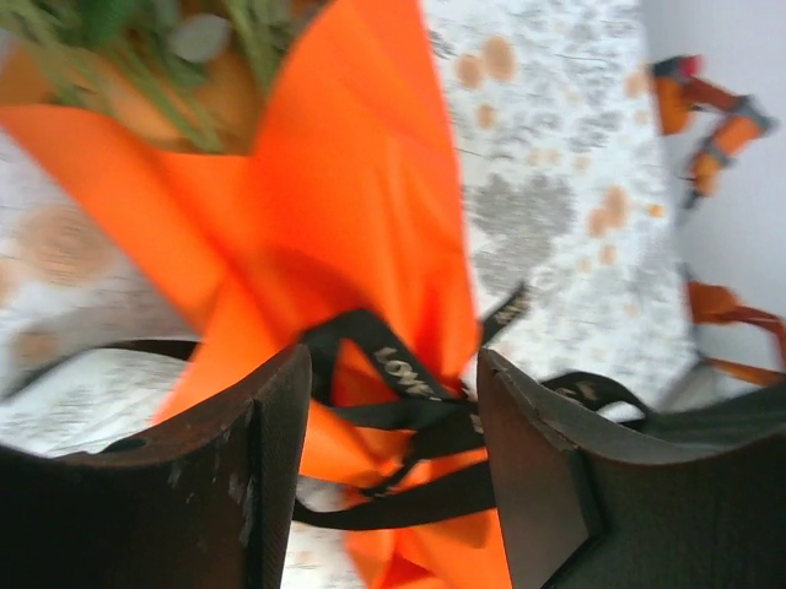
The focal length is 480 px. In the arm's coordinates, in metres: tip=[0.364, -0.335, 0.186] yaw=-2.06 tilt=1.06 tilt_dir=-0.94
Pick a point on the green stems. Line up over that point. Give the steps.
Green stems: at (184, 37)
Where the gripper would land: (260, 338)
Error right in the picture ≈ -0.032 m
Error up in the picture ≈ 0.153 m
Picture right, in the arm's axes = (cos(yaw), sin(yaw)) = (cos(-2.06), sin(-2.06)) = (-0.470, -0.883)
Picture up, in the arm's axes = (-sin(yaw), cos(yaw)) = (0.883, -0.470)
Move = error right × picture right + error up × picture up = -0.032 × (-0.470, -0.883) + 0.153 × (0.883, -0.470) = (0.150, -0.044) m
Goal = tip + move = (0.364, -0.335) + (0.150, -0.044) = (0.514, -0.379) m
Distance to move = √(0.150² + (-0.044)²) = 0.156 m
Lined up before the move (within 0.02 m)? 0.156 ≥ 0.02, so no
